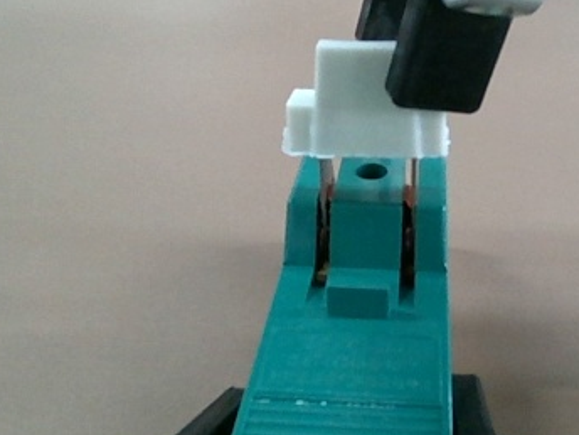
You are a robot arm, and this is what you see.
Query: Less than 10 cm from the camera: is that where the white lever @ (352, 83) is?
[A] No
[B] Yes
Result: A
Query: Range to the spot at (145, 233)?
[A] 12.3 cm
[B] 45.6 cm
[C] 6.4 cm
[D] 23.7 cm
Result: D
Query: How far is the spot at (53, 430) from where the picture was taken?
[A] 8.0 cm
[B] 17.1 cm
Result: B
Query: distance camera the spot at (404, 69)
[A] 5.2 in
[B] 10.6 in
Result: A
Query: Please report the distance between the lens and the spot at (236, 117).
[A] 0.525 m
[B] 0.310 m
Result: B
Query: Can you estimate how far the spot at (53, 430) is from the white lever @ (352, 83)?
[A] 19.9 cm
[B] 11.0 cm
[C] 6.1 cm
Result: B
